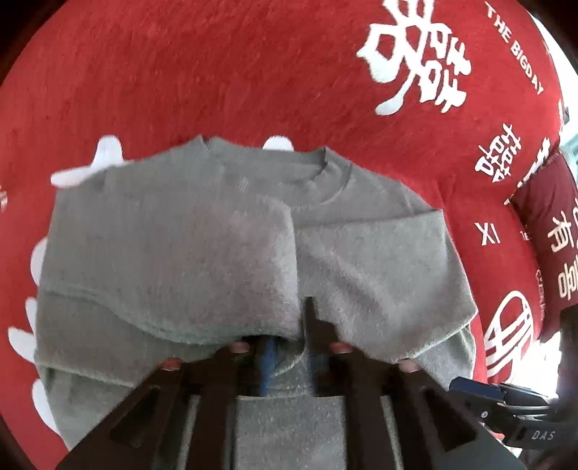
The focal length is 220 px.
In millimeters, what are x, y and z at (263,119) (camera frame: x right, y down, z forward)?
(-26, -124, 192)

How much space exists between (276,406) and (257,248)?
0.096m

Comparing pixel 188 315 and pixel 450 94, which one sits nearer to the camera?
pixel 188 315

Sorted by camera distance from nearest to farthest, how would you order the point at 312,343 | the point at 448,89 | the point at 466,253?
1. the point at 312,343
2. the point at 448,89
3. the point at 466,253

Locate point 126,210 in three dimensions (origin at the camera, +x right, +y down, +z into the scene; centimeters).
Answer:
(-11.5, -2.5, 12.5)

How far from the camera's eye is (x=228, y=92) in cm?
15.9

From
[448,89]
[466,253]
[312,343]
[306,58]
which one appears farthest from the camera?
[466,253]

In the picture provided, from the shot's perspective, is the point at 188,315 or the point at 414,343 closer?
the point at 188,315

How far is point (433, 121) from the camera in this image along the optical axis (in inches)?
8.47

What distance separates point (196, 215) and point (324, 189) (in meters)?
0.129

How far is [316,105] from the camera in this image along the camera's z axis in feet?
0.613

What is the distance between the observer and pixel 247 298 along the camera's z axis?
0.337ft

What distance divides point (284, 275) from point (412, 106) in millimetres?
244

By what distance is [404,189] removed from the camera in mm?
255

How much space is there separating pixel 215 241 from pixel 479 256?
0.409 meters

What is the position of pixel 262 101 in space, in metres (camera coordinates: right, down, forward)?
(-0.026, -0.134, 0.174)

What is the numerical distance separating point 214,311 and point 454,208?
16.76 inches

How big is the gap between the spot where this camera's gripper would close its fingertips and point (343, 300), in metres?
0.050

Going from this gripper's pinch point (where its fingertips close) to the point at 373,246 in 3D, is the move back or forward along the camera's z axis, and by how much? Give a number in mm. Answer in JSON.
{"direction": "forward", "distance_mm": 60}

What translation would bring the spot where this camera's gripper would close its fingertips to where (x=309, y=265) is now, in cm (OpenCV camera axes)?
(1.5, -2.0, 3.5)

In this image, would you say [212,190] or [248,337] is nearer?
[248,337]

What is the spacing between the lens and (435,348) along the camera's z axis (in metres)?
0.162

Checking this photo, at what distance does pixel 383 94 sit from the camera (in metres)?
0.181

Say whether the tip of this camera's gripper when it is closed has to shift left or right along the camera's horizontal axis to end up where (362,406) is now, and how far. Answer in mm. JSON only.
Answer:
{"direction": "right", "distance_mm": 20}

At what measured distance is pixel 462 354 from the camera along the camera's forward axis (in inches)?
6.18

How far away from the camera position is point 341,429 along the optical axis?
10.2 cm

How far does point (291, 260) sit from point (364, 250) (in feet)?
0.284
